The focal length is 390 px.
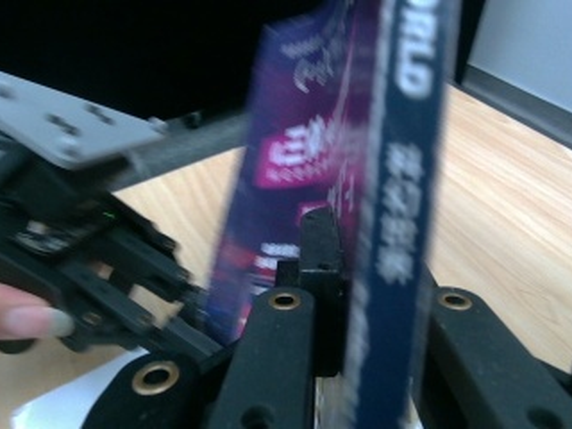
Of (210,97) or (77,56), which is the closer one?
(77,56)

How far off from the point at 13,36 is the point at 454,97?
1.093 m

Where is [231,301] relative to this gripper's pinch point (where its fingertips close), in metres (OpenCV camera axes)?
(-0.043, 0.036, 0.081)

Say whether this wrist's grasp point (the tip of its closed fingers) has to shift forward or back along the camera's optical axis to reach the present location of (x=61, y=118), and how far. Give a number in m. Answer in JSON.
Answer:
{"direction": "forward", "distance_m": 0.057}

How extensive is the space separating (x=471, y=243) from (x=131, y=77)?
1209 mm

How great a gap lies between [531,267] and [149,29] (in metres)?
1.215

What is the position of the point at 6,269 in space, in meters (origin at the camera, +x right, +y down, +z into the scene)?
(-0.115, 0.022, 0.167)

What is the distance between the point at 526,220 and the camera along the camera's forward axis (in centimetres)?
31.9

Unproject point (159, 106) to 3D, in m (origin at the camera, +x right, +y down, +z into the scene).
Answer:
(-0.428, -0.370, 1.356)

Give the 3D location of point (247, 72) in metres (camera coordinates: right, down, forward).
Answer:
(-0.139, -0.527, 1.449)

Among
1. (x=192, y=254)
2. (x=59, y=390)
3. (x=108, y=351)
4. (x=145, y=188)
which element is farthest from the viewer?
(x=145, y=188)

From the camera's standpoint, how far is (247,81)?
1472mm

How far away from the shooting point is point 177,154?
4.850 ft

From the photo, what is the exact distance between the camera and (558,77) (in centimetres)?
130.6

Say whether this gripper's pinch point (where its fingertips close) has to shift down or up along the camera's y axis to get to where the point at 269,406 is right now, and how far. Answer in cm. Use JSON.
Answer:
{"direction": "down", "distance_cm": 1.8}

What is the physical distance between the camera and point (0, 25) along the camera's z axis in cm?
99.3

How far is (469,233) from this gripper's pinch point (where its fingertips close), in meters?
0.246

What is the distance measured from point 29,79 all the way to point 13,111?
116.0 cm

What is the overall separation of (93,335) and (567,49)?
161.0cm

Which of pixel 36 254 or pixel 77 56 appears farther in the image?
pixel 77 56

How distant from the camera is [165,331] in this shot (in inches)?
7.16

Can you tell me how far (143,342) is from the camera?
18.4 centimetres

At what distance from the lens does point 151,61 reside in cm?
123.5

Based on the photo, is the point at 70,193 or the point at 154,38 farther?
the point at 154,38

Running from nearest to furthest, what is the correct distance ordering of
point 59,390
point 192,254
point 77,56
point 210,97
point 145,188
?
point 59,390, point 192,254, point 145,188, point 77,56, point 210,97

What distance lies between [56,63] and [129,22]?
0.753 feet

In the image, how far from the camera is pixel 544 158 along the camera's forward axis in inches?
14.72
